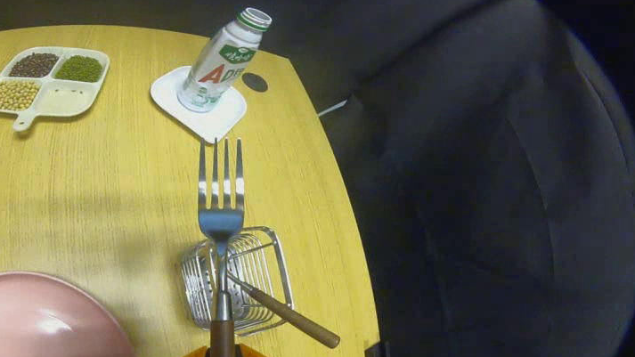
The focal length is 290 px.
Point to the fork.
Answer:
[221, 207]

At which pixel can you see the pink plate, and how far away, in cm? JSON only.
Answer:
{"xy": [38, 349], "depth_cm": 12.5}

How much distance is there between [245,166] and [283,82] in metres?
0.326

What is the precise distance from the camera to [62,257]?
195 mm

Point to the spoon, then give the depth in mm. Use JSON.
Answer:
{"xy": [283, 312], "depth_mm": 232}

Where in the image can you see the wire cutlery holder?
(238, 279)

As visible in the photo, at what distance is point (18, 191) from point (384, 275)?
3.201ft

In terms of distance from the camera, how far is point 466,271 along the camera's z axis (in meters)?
0.747

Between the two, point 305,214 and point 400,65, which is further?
point 400,65

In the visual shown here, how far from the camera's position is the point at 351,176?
0.906m

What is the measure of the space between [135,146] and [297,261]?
28.7cm

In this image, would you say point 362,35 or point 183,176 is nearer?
point 183,176

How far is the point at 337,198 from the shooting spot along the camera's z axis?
544mm

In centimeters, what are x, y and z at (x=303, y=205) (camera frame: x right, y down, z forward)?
(-2.3, 4.9, 47.0)

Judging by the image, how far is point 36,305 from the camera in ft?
0.478

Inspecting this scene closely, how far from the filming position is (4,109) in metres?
0.195

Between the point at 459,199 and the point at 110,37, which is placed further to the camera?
the point at 459,199

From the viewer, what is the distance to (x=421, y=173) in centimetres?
77.7

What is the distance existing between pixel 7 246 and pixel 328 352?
0.449 m

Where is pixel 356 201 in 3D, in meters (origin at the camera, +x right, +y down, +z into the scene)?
(0.125, 0.078, 0.916)

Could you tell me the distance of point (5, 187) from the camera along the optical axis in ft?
0.585
